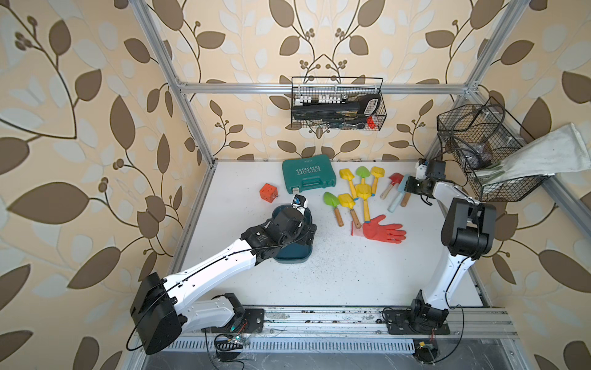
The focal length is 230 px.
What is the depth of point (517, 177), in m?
0.61
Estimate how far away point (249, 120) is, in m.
1.07
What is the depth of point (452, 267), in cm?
58.5
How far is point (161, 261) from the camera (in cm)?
85.9
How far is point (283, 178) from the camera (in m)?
1.12
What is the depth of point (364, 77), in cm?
91.5
